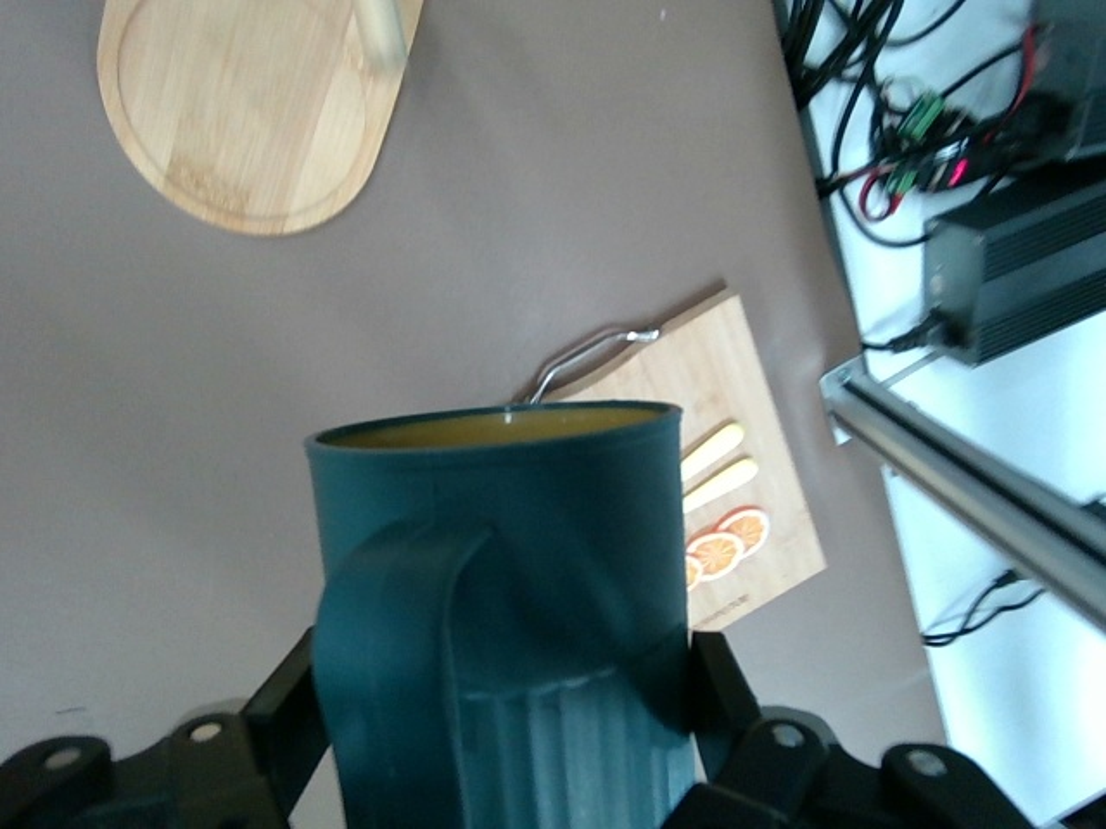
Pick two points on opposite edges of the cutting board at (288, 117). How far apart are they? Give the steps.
Real size ~ 14.0 cm
Endpoints: (109, 117), (389, 117)
Size in pixels = 389 - 109 = 280 px
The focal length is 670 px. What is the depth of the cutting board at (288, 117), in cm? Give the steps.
Distance from the camera = focal length * real size / size in pixels = 670 * 14.0 / 280 = 33.5 cm
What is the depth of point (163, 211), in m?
0.371
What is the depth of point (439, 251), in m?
0.426
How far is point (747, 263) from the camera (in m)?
0.491
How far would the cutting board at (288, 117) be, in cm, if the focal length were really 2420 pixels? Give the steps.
Distance from the camera = focal length * real size / size in pixels = 2420 * 14.0 / 280 = 121.0 cm
